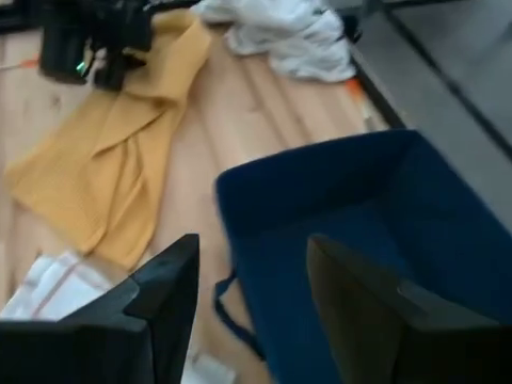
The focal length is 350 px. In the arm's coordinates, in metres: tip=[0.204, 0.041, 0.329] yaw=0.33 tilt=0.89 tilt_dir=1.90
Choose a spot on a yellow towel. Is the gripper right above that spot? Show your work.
Yellow towel: pixel (88, 180)
Spot straight below the gripper: (236, 355)
Gap right in the image ≈ -0.211 m
Gap up in the image ≈ 0.226 m
Image right, in the arm's axes = (cos(yaw), sin(yaw)) = (cos(0.33), sin(0.33)) = (0.946, 0.324)
Image up, in the arm's axes = (-sin(yaw), cos(yaw)) = (-0.324, 0.946)
Move = gap right × image right + gap up × image up = -0.211 × (0.946, 0.324) + 0.226 × (-0.324, 0.946) = (-0.273, 0.145) m
New position = tip + move = (0.204, 0.041) + (-0.273, 0.145) = (-0.069, 0.186) m
Distance to move = √((-0.273)² + 0.145²) = 0.309 m
Lined up (within 0.02 m)? 0.309 ≥ 0.02, so no
